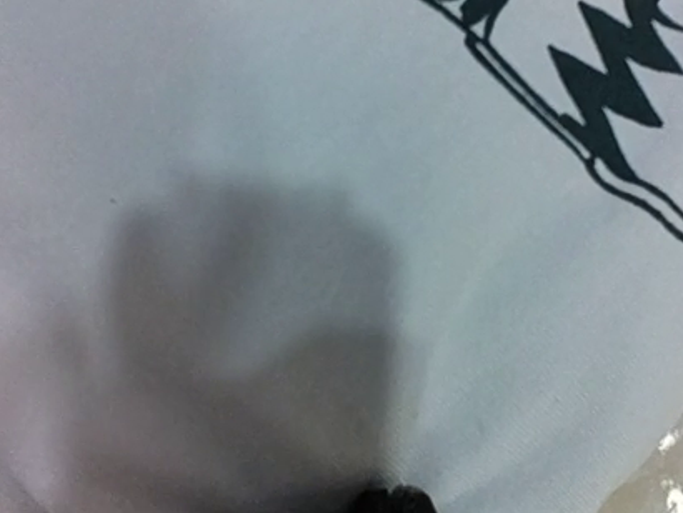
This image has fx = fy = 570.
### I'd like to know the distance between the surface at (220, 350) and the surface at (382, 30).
55 mm

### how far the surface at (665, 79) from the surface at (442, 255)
61 mm

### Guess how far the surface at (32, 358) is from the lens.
79 mm

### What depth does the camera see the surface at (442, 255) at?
86 mm

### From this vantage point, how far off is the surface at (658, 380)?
94 mm

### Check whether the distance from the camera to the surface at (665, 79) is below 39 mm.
No

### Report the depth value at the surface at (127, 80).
79 mm

